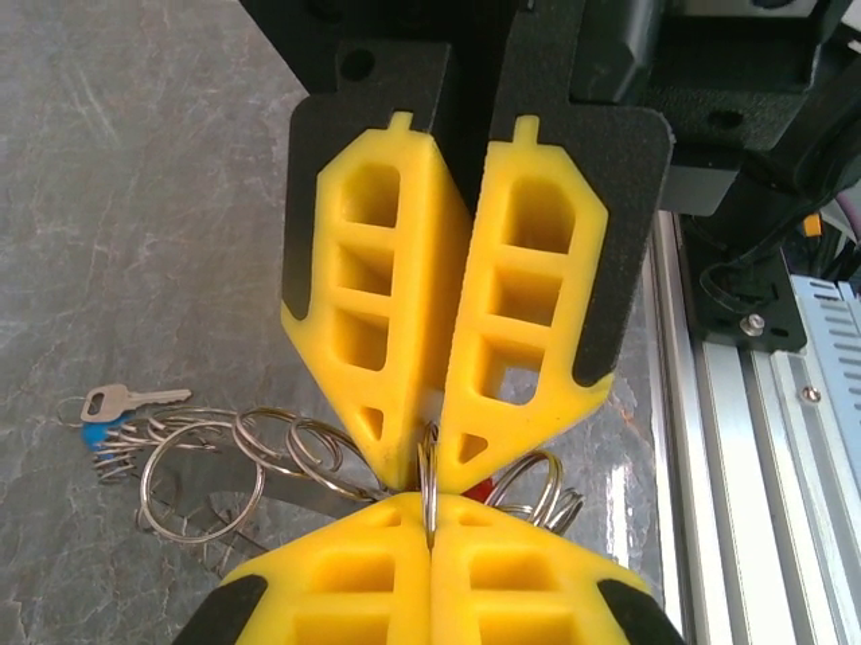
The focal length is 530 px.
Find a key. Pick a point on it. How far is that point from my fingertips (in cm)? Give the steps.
Where the fingertips would meet: pixel (430, 519), depth ~ 9.4 cm
Key: pixel (105, 403), depth ~ 28.0 cm
Forward = object depth - fingertip depth = 28.0 - 9.4 = 18.6 cm
Right of the fingertips ~ -17.1 cm
Down from the fingertips ~ 0.8 cm
Distance = sqrt(forward**2 + right**2 + down**2) = sqrt(18.6**2 + (-17.1)**2 + 0.8**2) = 25.3 cm
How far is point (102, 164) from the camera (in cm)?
39.6
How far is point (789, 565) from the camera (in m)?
0.255
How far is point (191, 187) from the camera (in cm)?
38.7
